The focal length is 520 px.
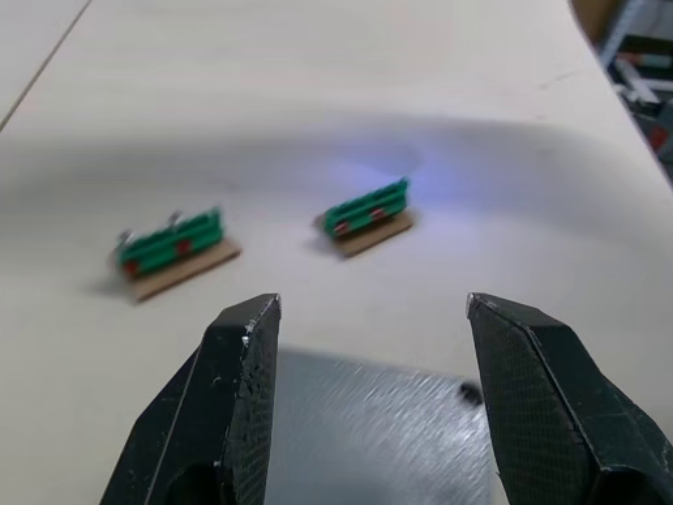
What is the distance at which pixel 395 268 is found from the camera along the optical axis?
247 millimetres

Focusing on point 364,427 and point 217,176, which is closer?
point 364,427

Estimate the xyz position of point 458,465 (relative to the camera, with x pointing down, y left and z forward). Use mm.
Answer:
(53, -30, 127)

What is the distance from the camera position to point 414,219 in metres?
0.267

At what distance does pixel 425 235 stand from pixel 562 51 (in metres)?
0.252

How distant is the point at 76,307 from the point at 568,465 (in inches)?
8.03

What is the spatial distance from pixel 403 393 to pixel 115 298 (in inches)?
5.47

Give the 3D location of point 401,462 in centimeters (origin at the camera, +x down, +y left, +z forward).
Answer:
(5.2, -1.6, 12.5)

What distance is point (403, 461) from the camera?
0.126m

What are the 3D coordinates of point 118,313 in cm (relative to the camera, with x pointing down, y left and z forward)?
(2.6, 9.2, 21.2)

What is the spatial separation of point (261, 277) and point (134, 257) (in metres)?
0.055

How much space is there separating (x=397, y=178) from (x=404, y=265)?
0.197 ft

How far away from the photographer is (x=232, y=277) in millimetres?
232

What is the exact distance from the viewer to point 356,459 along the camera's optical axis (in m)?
0.124

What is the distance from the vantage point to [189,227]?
22.4cm

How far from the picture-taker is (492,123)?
0.329 meters

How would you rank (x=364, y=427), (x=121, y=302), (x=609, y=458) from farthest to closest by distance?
(x=121, y=302) > (x=364, y=427) > (x=609, y=458)

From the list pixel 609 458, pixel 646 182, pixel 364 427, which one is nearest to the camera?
pixel 609 458

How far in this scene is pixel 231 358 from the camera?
69mm

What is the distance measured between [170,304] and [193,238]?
3.1 centimetres

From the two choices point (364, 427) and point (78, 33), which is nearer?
point (364, 427)

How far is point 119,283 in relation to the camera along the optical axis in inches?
8.73

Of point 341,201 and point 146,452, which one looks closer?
point 146,452
